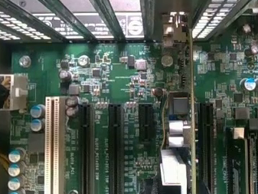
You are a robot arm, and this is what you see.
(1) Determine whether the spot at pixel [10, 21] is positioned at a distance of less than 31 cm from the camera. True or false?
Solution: true
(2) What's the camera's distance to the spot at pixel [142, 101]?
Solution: 21.2 cm
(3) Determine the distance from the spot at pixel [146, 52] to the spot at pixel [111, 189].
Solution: 9.8 cm
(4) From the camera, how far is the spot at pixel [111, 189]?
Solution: 21.3 cm
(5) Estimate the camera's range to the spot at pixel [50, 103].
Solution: 20.4 cm
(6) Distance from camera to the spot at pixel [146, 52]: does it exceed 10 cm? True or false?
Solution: true
